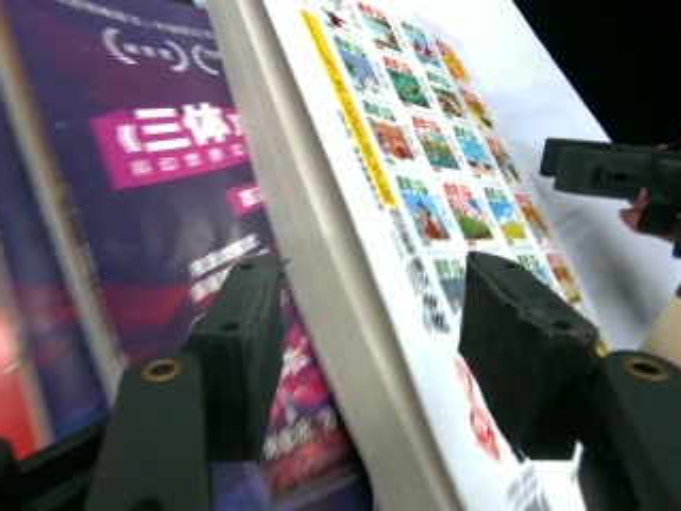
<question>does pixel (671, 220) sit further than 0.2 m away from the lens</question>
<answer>yes</answer>
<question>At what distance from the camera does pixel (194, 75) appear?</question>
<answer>about 17.1 cm</answer>
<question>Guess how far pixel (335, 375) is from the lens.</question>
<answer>about 14.8 cm</answer>
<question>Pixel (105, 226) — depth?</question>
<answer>about 12.7 cm</answer>
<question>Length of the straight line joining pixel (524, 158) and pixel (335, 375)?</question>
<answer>about 24.1 cm</answer>
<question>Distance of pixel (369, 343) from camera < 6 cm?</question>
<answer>no</answer>
